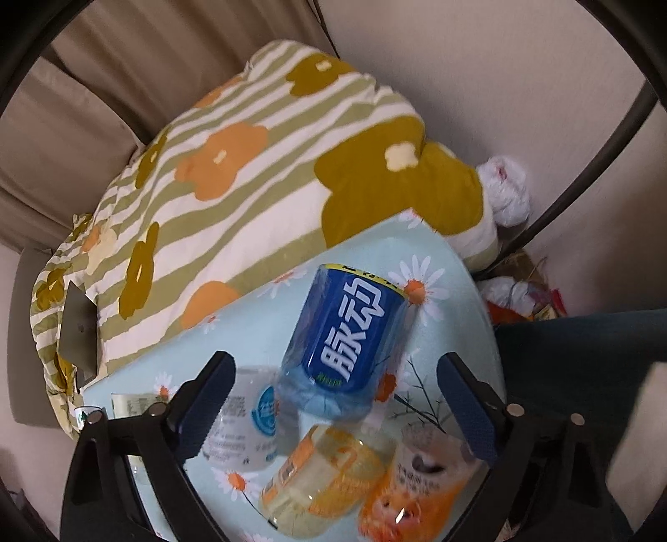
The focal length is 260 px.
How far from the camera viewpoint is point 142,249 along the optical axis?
1.936 ft

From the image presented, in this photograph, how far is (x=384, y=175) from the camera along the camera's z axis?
293 millimetres

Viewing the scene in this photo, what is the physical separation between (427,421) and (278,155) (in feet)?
1.849

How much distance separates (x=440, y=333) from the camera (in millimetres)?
171

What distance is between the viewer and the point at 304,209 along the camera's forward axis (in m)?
0.347

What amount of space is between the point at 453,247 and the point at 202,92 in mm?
1276

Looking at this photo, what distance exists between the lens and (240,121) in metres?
0.616

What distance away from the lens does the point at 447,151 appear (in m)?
0.317

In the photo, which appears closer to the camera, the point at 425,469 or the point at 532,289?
the point at 425,469

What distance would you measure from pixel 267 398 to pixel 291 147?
51.6cm

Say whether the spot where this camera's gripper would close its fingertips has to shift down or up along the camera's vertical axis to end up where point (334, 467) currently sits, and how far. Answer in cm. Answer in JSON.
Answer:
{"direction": "down", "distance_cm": 6.7}

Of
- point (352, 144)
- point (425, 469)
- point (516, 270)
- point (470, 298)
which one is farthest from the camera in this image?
point (516, 270)

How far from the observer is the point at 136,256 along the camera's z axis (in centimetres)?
60.7

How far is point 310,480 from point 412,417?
0.282 feet

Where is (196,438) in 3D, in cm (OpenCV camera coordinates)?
(-4.9, 5.6, 7.0)

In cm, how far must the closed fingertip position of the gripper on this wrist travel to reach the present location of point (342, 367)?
0.9

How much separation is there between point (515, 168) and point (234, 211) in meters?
0.620

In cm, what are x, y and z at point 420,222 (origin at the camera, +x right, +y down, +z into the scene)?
(7.9, -5.7, 22.2)

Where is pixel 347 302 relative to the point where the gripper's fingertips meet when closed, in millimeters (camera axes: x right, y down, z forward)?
(6, -26, 10)

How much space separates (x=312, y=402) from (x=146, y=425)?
3.50 inches

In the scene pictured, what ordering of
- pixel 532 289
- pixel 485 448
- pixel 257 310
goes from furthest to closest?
pixel 532 289 > pixel 257 310 > pixel 485 448

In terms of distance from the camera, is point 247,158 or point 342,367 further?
point 247,158

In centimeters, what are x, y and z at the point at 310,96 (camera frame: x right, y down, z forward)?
(-6.4, -49.6, 54.3)

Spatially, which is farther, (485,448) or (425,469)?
(425,469)

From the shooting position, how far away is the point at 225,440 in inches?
5.50

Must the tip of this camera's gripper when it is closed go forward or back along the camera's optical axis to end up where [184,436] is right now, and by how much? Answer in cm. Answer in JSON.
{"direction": "back", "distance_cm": 6.7}

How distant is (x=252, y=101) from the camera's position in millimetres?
637
